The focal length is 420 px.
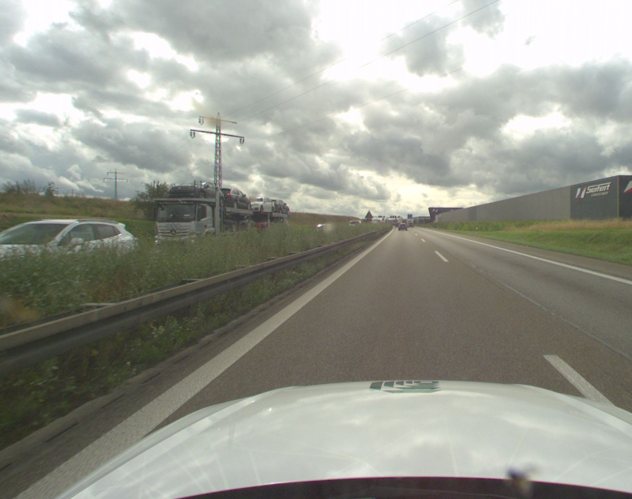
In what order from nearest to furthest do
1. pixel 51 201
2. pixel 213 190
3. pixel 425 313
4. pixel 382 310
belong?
pixel 425 313
pixel 382 310
pixel 213 190
pixel 51 201

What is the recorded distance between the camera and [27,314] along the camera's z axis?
5047 millimetres

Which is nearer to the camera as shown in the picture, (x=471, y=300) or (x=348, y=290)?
(x=471, y=300)

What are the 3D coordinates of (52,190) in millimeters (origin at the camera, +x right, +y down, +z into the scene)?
(-20702, -4864, 38968)

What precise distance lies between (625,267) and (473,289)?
7.17 meters

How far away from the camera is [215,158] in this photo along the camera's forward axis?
61.3m

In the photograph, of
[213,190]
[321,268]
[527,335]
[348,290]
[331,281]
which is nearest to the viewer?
[527,335]

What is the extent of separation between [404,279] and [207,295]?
19.8 ft

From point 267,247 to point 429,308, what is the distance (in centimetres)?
654

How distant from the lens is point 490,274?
37.6 feet

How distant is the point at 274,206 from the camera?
38.6 meters

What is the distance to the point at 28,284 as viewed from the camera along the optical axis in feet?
18.9

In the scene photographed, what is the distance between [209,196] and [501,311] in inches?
871

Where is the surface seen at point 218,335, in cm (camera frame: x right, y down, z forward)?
(-131, 118, 651)

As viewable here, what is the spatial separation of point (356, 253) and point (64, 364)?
59.6ft

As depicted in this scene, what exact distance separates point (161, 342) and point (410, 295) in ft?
16.2

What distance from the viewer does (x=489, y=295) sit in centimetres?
829

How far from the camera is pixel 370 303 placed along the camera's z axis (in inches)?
316

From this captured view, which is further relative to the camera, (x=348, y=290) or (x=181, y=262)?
(x=348, y=290)

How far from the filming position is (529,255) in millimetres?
17377

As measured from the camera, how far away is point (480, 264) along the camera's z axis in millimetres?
14352

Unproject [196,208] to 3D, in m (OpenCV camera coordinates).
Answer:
(-6.74, -2.45, 26.85)
